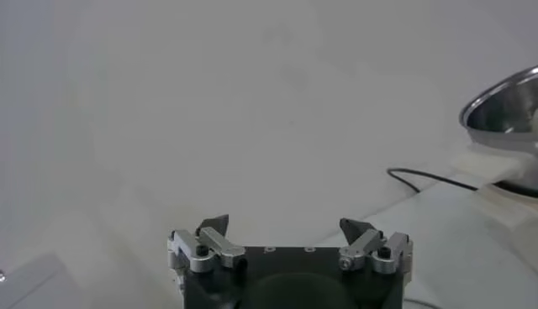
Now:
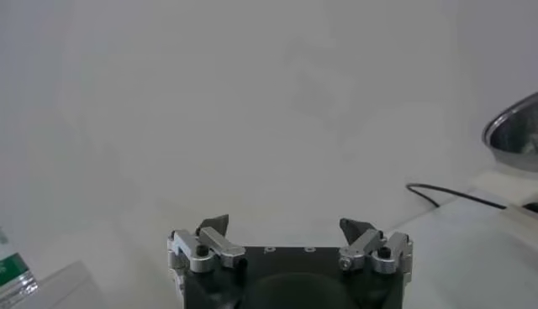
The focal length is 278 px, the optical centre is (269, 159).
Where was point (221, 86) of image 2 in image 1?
[199, 69]
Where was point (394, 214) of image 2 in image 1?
[376, 200]
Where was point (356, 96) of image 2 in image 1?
[338, 81]
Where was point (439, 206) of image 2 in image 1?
[419, 191]
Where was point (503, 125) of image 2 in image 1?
[481, 107]
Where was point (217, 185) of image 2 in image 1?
[196, 172]
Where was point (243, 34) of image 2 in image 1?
[221, 15]
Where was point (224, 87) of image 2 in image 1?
[202, 70]
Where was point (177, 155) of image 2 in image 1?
[154, 141]
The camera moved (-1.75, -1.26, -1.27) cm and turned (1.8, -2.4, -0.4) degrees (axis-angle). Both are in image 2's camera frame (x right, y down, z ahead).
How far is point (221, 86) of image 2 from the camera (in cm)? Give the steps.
In image 1: (199, 69)
Lens distortion: small
Without the rotation = (199, 69) rotated by (-1.8, 2.4, 0.4) degrees = (212, 79)
Disparity in x = 212 - 221 = -9 px, too small to triangulate
Depth by eye ≈ 60.1 cm
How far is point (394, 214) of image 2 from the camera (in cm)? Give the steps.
In image 1: (376, 200)
Lens distortion: small
Without the rotation = (376, 200) rotated by (-1.8, 2.4, 0.4) degrees = (390, 211)
Disparity in x = 390 - 394 = -4 px, too small to triangulate
Depth by eye ≈ 67.5 cm
